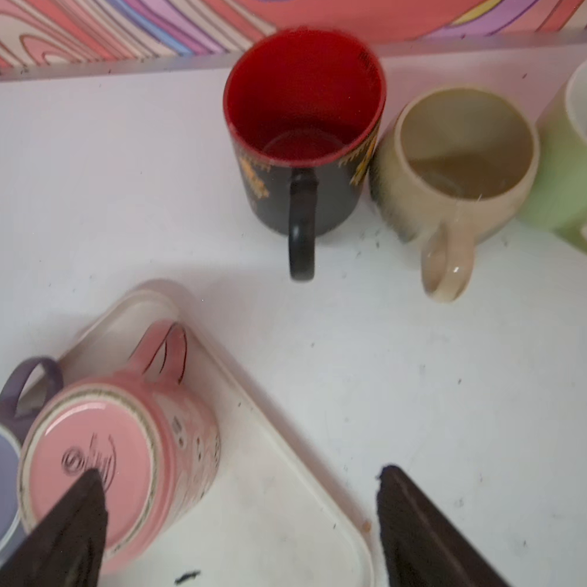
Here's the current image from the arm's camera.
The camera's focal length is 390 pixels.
> If the tan handle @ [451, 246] were moved slightly leftward in the frame, would it get farther from the pink mug in the image?
no
> If the pink mug tows the tan handle behind it, which way is the pair heading in the image, right or left?
left
